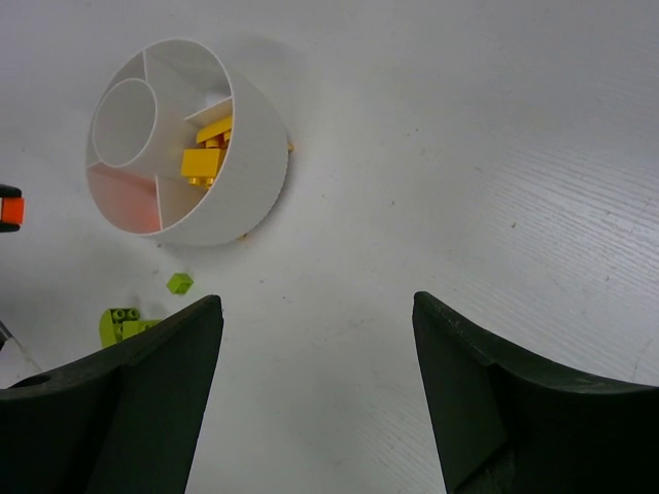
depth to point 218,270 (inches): 14.8
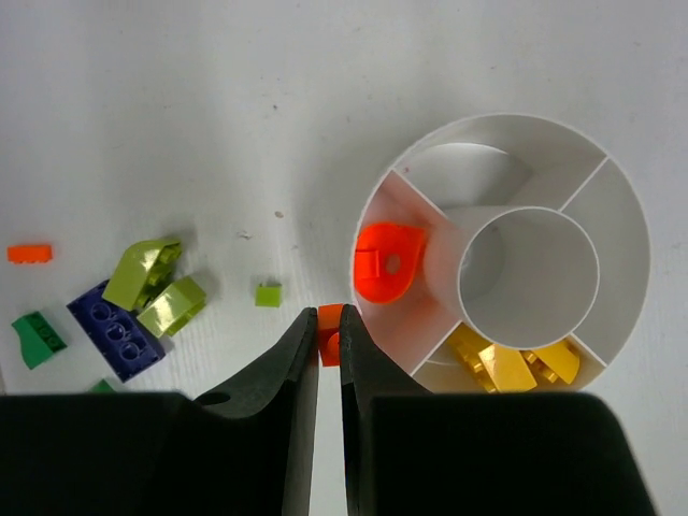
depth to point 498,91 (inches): 11.1
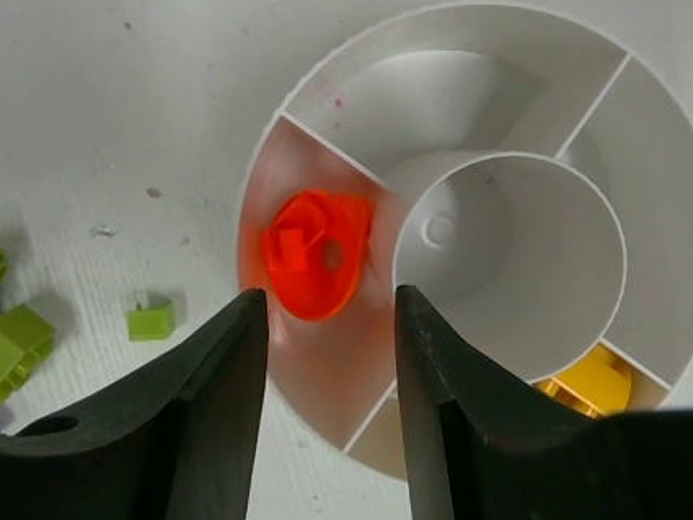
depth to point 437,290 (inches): 10.4
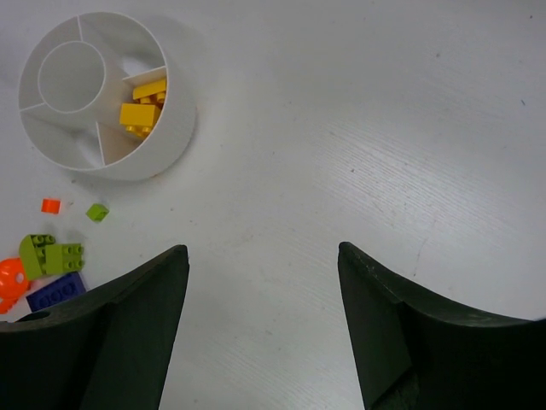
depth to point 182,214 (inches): 15.0
